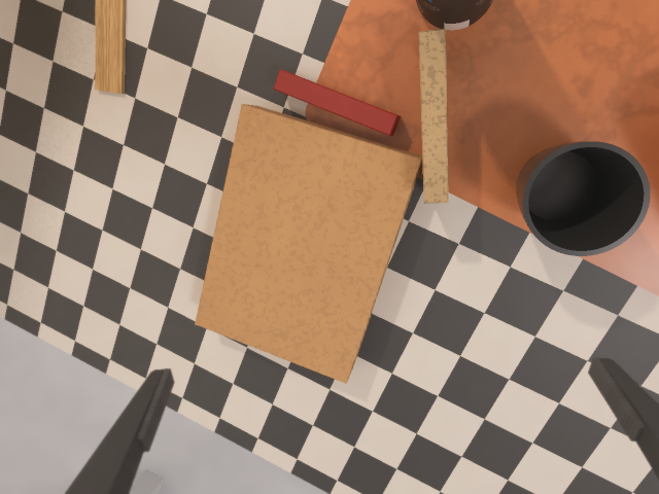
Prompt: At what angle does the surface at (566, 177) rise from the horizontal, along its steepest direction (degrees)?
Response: 0 degrees

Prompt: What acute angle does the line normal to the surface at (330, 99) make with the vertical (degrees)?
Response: 0 degrees

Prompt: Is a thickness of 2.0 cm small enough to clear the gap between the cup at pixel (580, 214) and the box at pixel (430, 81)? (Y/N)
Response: Y

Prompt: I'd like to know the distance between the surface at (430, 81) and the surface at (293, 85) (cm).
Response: 10.4 cm

